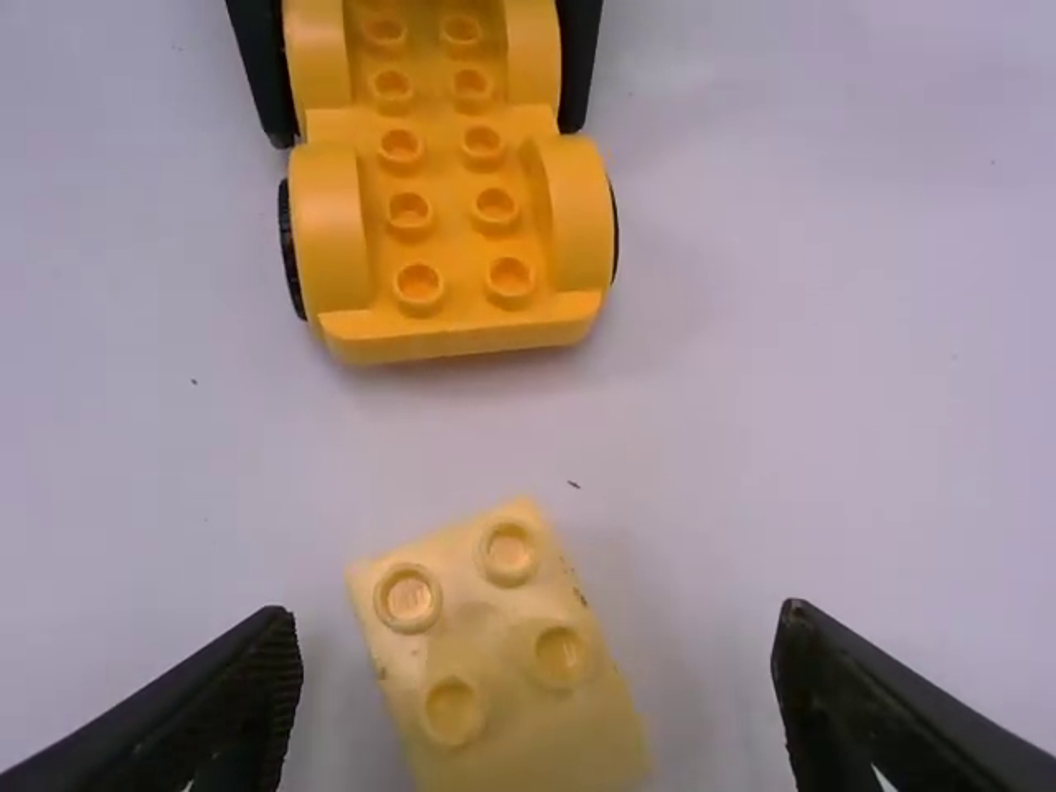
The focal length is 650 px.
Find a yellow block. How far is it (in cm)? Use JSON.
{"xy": [452, 221], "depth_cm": 12.2}
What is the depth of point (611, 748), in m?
0.09
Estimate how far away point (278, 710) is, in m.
0.09
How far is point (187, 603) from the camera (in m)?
0.11
